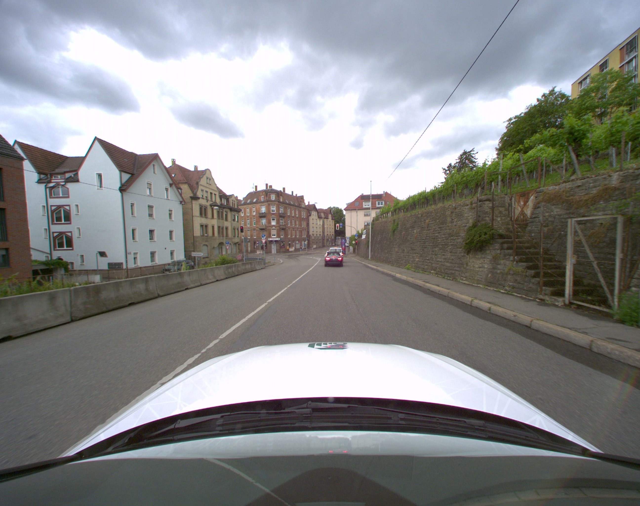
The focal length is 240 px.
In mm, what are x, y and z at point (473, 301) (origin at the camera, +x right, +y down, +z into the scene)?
(4146, 1370, 6640)

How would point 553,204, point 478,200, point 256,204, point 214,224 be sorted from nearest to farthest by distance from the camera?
point 553,204, point 478,200, point 214,224, point 256,204

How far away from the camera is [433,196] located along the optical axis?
653 inches

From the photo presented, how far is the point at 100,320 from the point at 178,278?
486cm

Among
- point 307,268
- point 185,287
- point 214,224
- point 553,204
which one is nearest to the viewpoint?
point 553,204

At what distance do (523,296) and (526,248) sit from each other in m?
1.84

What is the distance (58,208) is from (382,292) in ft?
119

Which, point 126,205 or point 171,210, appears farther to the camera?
point 171,210

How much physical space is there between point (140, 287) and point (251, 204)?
70088 mm

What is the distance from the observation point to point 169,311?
6382 millimetres

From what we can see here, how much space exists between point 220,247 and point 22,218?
29.4 m

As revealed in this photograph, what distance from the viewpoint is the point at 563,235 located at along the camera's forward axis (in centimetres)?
687

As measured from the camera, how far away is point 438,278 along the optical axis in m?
10.9

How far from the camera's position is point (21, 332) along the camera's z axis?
4.90 metres

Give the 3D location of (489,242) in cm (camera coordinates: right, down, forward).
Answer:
(571, -33, 831)

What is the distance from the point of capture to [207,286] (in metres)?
11.5

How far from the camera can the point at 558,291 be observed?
5.88 meters

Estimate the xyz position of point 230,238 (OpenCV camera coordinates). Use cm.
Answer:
(-2026, -285, 5166)

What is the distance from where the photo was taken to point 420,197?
61.6 feet

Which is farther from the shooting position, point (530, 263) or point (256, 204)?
point (256, 204)

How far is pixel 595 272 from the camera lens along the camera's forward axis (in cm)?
591

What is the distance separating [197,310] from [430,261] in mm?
11377
